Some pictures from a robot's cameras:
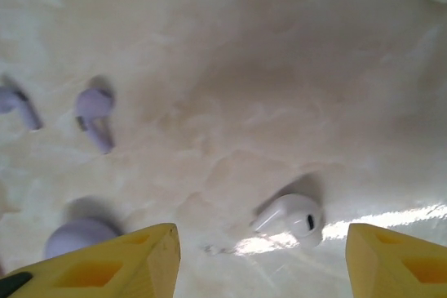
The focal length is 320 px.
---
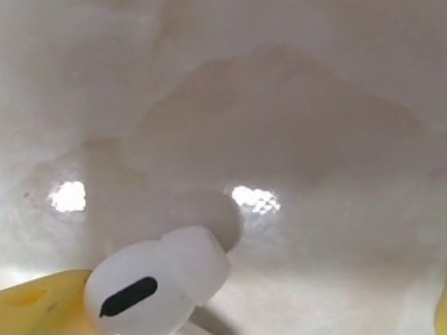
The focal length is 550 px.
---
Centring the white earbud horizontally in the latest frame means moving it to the right.
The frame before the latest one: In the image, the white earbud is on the right.
